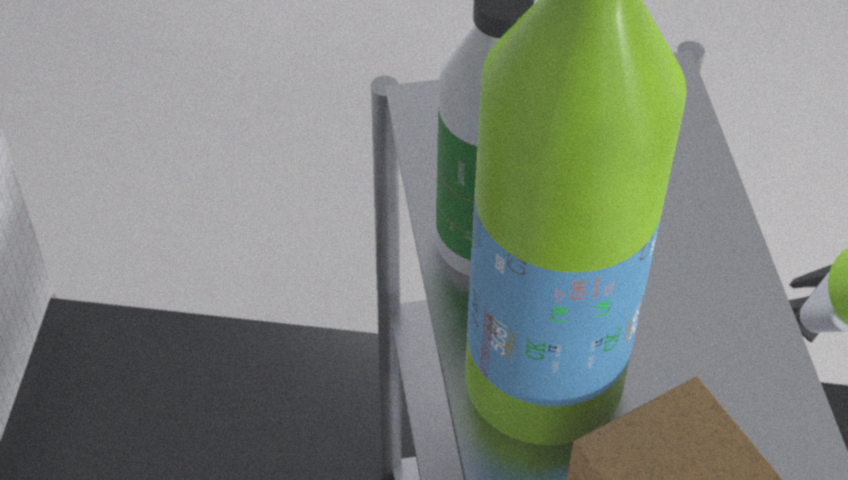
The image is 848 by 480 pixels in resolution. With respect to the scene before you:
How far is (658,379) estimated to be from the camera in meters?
0.814

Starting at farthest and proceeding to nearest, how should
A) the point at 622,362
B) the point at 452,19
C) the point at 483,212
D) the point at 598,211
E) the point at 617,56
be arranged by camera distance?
the point at 452,19
the point at 622,362
the point at 483,212
the point at 598,211
the point at 617,56

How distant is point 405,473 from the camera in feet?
4.358

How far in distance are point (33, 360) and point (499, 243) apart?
85.0 centimetres

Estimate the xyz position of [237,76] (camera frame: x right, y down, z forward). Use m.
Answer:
(-0.335, -0.293, 2.639)

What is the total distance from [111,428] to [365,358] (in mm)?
247

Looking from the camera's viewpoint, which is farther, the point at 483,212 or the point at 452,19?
the point at 452,19

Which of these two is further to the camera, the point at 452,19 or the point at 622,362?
the point at 452,19

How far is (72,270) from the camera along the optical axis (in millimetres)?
2370

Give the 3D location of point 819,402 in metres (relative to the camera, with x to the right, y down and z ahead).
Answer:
(0.217, 0.089, 0.806)

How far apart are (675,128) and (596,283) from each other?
9.0 centimetres

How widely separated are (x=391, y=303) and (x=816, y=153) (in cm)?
158.7

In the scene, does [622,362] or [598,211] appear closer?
[598,211]

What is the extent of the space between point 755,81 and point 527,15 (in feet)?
6.933

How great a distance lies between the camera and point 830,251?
2.406 m

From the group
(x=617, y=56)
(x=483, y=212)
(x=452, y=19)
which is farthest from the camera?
(x=452, y=19)

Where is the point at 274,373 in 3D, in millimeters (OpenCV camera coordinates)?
(-143, 127, 1404)

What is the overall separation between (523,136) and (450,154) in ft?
0.588

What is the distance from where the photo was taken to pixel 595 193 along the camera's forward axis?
2.041ft

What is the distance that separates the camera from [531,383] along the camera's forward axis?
74.3 centimetres

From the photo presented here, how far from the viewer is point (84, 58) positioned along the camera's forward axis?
8.739 ft

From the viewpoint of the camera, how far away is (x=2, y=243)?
1.309 meters

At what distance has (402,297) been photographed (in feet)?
7.686
